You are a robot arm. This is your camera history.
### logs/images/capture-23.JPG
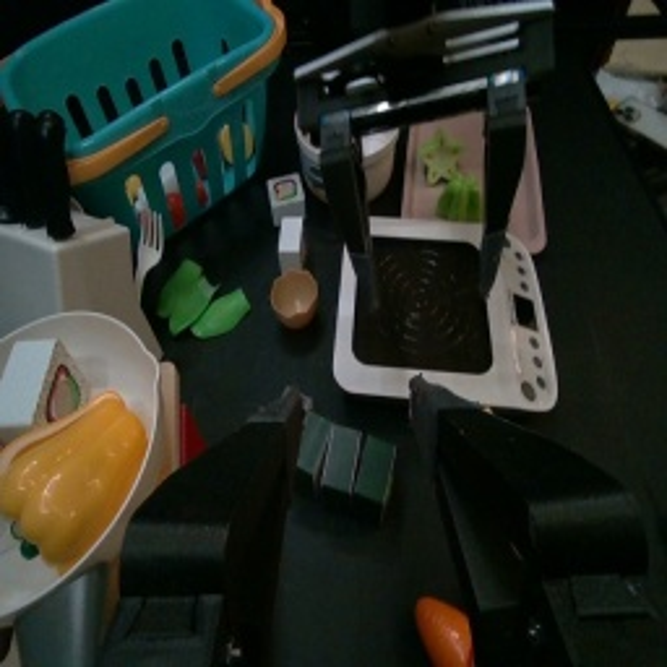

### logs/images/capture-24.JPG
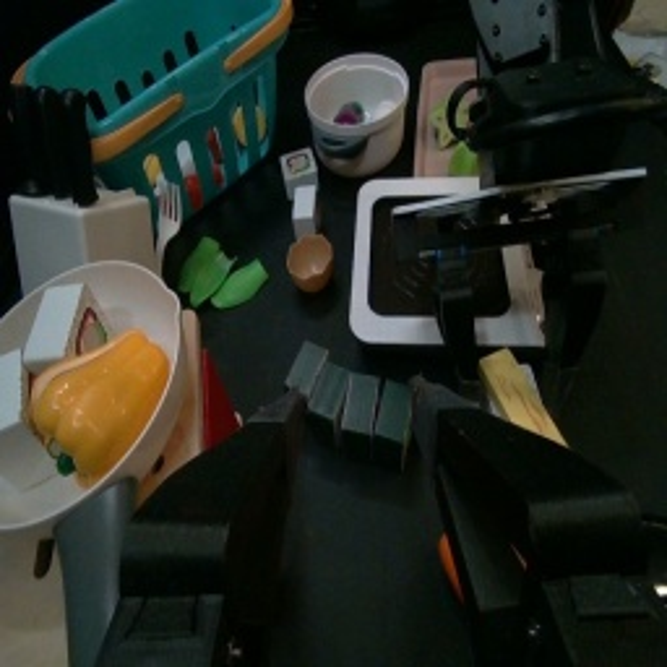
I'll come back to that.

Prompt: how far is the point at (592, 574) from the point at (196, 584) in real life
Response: 68 mm.

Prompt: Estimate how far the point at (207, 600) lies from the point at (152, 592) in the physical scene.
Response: 10 mm.

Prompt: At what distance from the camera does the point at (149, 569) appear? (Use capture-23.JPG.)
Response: 70 mm.

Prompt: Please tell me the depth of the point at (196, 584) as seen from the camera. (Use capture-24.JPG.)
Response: 70 mm.

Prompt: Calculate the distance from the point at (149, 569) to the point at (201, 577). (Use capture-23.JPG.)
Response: 9 mm.

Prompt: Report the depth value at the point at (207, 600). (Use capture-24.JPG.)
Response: 70 mm.

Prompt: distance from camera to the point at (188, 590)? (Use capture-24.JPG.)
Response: 70 mm.

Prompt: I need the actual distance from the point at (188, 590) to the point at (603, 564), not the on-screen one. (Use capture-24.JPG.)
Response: 71 mm.

